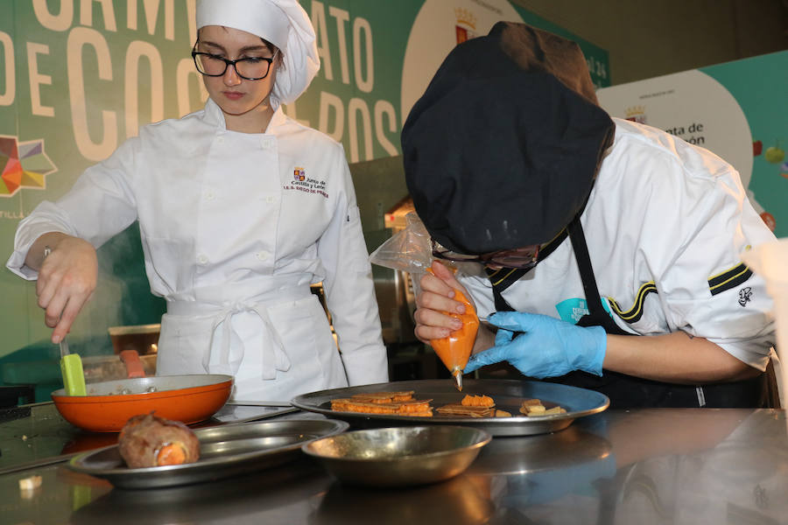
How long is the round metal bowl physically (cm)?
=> about 21 cm
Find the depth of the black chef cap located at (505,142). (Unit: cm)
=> about 148 cm
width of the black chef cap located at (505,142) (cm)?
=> about 26 cm
